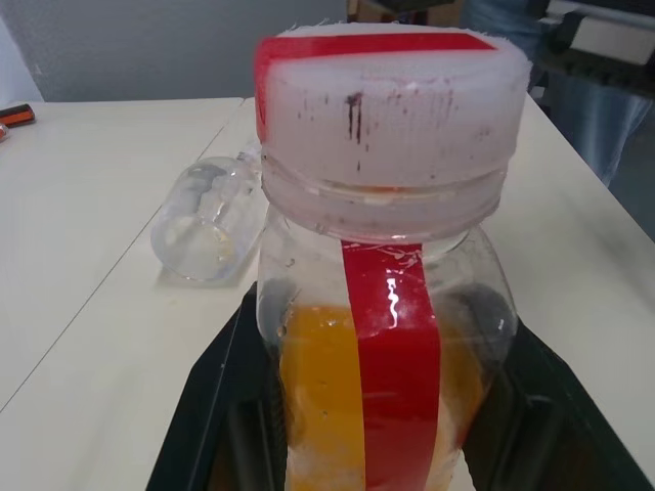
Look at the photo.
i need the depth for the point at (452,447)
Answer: about 6.7 cm
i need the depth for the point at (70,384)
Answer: about 21.7 cm
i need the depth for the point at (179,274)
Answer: about 27.8 cm
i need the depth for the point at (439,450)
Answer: about 6.6 cm
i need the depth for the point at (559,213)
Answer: about 31.8 cm
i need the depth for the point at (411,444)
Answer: about 6.3 cm
